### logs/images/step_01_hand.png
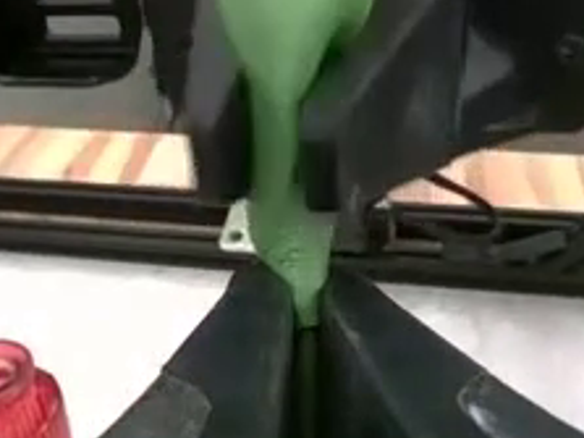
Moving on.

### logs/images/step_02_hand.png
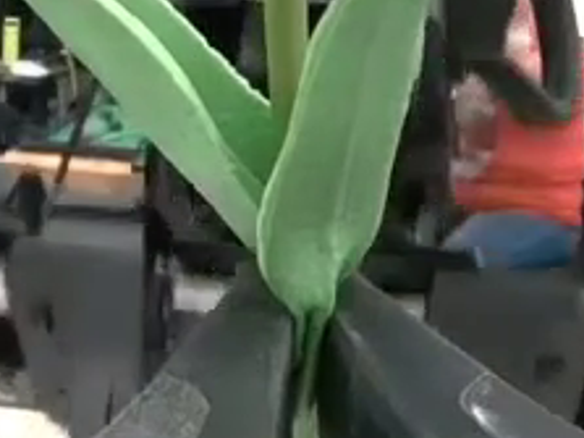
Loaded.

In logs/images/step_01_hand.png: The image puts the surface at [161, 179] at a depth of 67 centimetres.
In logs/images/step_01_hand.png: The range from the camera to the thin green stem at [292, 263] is 10 centimetres.
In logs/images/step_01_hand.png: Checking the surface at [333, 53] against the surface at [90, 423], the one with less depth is the surface at [333, 53].
